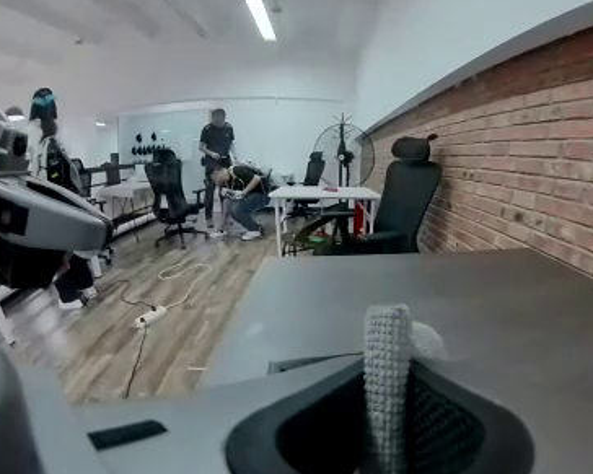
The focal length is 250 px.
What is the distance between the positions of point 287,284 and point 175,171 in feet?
10.136

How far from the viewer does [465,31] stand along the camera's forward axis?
0.662 m

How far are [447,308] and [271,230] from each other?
3.625 m

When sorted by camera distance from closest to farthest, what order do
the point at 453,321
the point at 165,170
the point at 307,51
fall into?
1. the point at 453,321
2. the point at 165,170
3. the point at 307,51

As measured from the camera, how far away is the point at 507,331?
25.9cm

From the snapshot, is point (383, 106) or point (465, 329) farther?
point (383, 106)

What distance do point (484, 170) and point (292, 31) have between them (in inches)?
178.62

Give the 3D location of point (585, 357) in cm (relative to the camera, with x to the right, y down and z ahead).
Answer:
(37.0, 17.6, 15.8)

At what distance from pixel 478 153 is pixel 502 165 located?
185mm

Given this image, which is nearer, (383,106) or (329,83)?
(383,106)

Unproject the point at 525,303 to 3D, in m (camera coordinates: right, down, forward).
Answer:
(0.401, 0.129, 0.306)

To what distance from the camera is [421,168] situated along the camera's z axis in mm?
1212

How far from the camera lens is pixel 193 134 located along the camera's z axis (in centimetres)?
492.0

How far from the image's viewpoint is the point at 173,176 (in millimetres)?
3049

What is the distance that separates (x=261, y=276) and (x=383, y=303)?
264 millimetres

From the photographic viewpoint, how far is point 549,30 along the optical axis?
0.980 ft

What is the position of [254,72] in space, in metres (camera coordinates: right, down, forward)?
(-0.952, -3.045, 4.342)

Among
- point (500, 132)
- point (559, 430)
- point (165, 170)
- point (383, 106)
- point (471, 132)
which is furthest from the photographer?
point (165, 170)

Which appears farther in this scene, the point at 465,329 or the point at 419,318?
the point at 419,318

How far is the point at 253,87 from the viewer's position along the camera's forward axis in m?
4.438

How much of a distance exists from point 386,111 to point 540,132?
5.511 feet

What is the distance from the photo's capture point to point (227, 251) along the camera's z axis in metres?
3.071

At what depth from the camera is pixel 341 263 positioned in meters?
0.581
